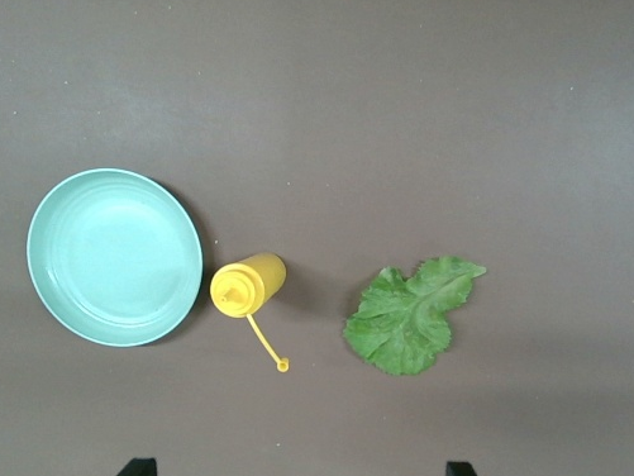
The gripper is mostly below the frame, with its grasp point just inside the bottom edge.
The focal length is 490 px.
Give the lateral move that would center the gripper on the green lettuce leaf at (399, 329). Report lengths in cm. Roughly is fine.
Right 8 cm.
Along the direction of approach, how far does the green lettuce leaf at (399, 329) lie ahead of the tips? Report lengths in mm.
392 mm.
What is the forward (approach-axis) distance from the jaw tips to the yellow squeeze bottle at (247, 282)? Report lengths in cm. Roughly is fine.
25 cm.
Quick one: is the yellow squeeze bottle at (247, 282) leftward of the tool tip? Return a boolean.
True
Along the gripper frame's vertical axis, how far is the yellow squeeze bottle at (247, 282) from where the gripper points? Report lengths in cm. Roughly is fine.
Up 4 cm.
